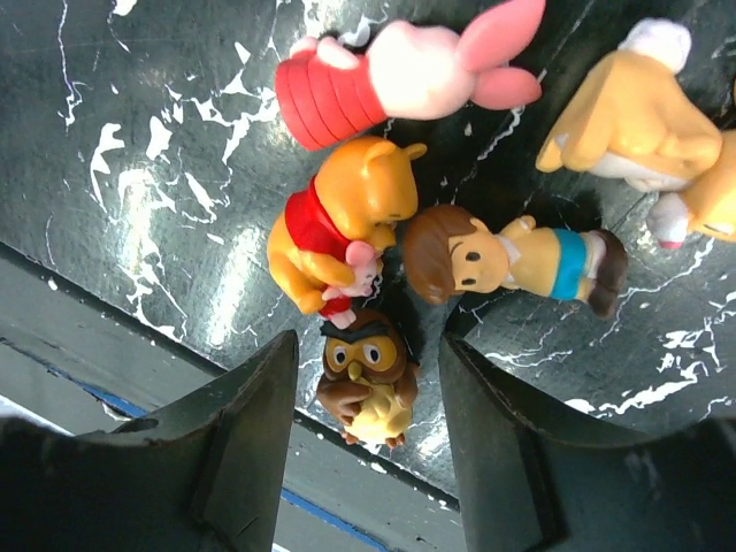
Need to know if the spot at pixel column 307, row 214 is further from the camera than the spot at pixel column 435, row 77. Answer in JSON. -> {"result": true}
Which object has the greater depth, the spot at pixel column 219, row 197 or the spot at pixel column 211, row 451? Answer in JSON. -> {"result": "spot at pixel column 219, row 197"}
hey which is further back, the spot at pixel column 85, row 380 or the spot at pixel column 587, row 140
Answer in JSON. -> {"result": "spot at pixel column 85, row 380"}
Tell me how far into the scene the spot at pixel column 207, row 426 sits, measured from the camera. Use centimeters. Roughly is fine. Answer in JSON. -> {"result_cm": 7}
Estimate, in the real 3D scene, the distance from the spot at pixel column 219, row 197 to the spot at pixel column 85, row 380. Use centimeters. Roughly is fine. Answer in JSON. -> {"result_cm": 15}
